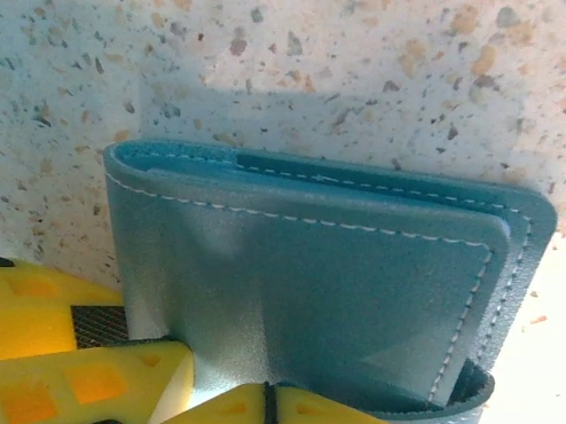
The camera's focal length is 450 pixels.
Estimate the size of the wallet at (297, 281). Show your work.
True size ~ 7.9 cm
Edge pixels: (115, 242), (508, 326)
Size in the image = sqrt((508 - 115)**2 + (326 - 242)**2) = 402 px
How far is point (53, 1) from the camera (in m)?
0.081
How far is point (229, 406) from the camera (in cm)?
8.0
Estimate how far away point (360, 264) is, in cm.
7.2
